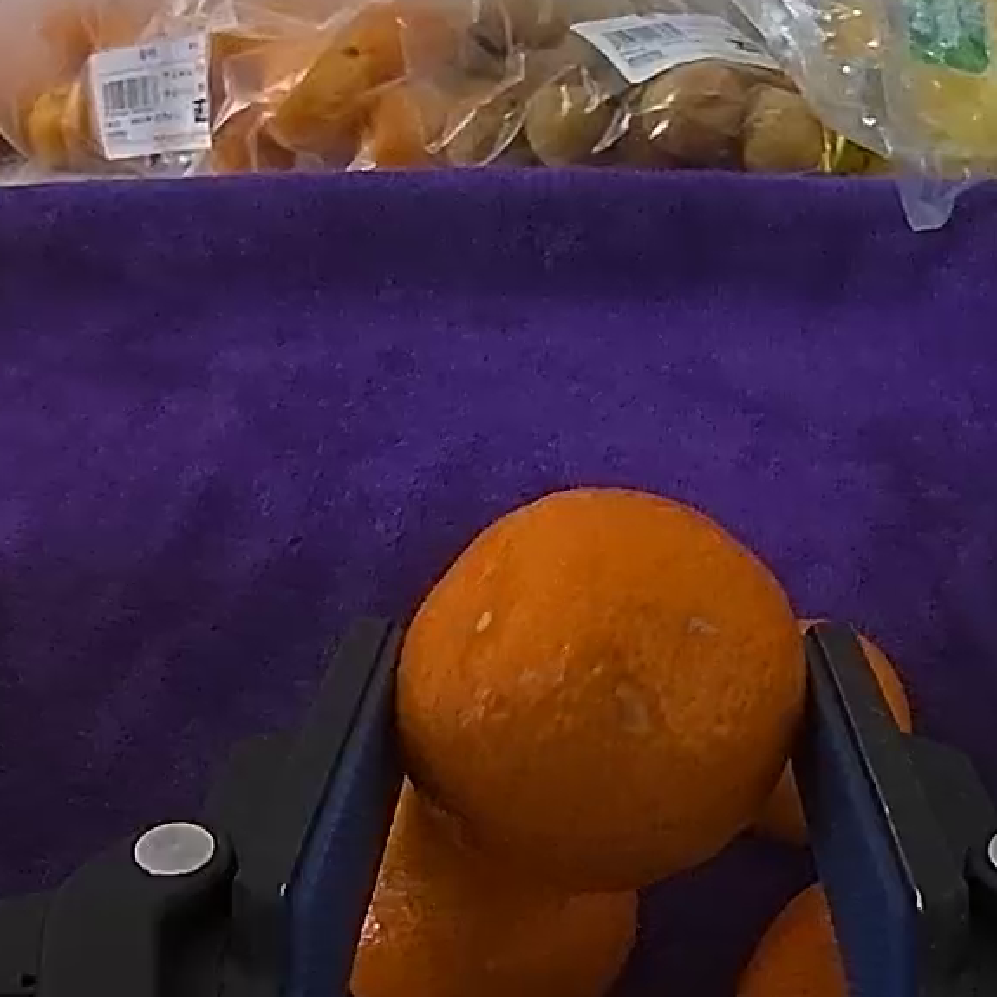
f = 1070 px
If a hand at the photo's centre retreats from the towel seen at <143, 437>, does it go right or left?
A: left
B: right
B
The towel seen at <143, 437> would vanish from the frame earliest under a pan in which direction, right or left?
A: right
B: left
A
